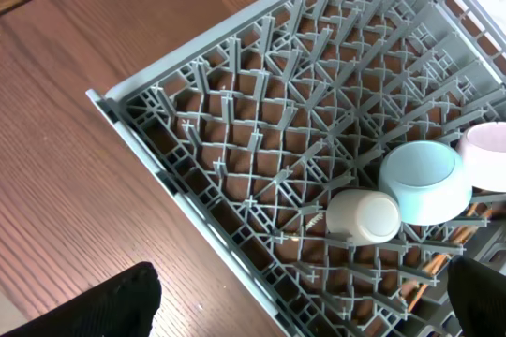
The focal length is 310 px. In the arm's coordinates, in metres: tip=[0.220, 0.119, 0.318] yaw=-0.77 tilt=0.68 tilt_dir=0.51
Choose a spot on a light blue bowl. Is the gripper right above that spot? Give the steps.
Light blue bowl: pixel (423, 178)
Where the gripper would land: (243, 238)
Offset right in the image ≈ 0.206 m
Offset up in the image ≈ 0.074 m
Image right, in the arm's axes = (cos(yaw), sin(yaw)) = (cos(-0.77), sin(-0.77)) = (0.718, -0.696)
Image up, in the arm's axes = (-sin(yaw), cos(yaw)) = (0.696, 0.718)
Move = offset right × image right + offset up × image up = 0.206 × (0.718, -0.696) + 0.074 × (0.696, 0.718) = (0.199, -0.090) m
Target = tip + move = (0.220, 0.119) + (0.199, -0.090) = (0.419, 0.029) m
Distance to move = √(0.199² + (-0.090)²) = 0.218 m
Lined up (within 0.02 m)? 0.218 ≥ 0.02, so no
